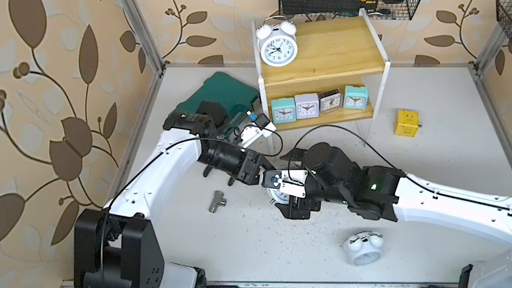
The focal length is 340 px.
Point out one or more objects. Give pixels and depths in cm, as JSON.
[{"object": "clear square alarm clock", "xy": [329, 101], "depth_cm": 87.5}, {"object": "lilac square alarm clock", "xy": [307, 105], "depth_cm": 86.1}, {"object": "small grey metal clip", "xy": [218, 199], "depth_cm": 89.9}]
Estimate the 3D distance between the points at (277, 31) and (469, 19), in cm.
73.0
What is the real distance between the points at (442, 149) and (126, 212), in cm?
87.2
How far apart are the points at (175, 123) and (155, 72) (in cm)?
75.1
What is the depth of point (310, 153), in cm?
59.1
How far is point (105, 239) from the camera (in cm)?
46.6
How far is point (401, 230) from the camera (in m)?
0.855
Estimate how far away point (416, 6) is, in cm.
86.5
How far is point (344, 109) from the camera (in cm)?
90.6
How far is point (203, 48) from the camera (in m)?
1.202
